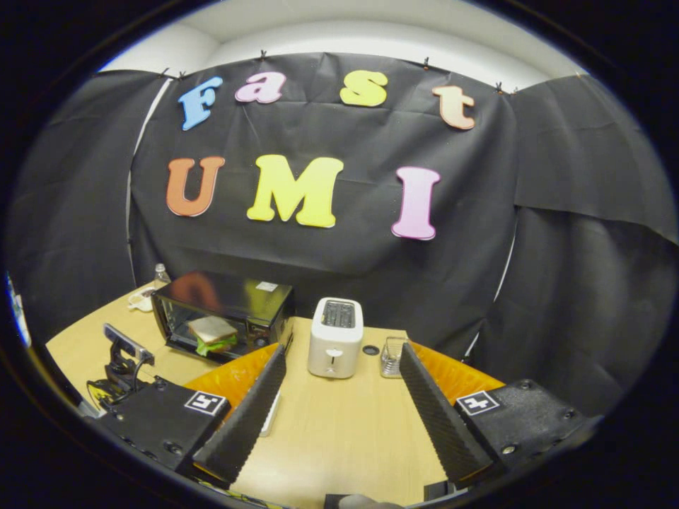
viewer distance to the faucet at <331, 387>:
Not in view.
the surface at <305, 283> camera range:
0.796 m.
toaster visible:
Yes.
line length the surface at <428, 150> to the surface at <209, 162>:
0.867 m.
